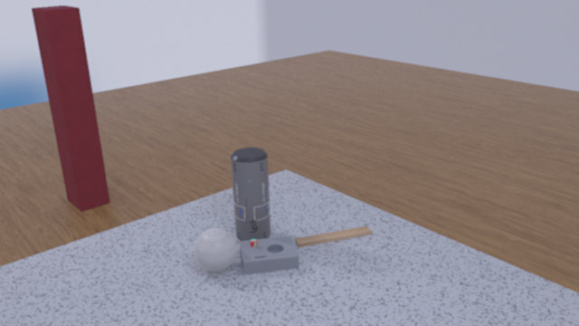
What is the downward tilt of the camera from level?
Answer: 21°
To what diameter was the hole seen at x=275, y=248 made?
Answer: 2.4 cm
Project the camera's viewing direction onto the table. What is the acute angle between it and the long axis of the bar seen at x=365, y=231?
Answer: 73°
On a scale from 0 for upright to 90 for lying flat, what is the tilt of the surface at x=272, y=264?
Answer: 0°
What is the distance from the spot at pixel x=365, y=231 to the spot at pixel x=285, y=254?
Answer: 14.7 cm
